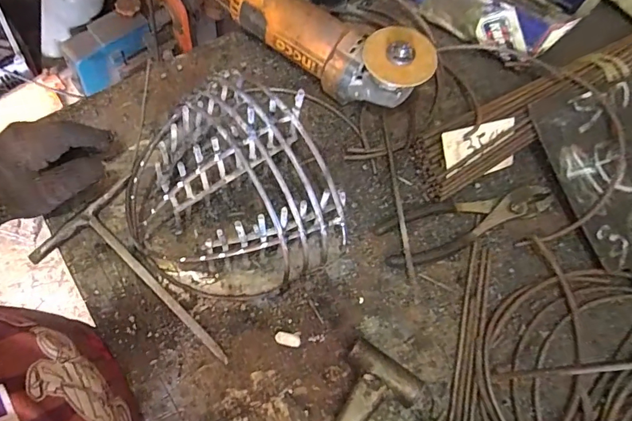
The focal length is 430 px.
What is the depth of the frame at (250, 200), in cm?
42.7
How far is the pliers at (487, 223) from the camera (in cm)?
46.6
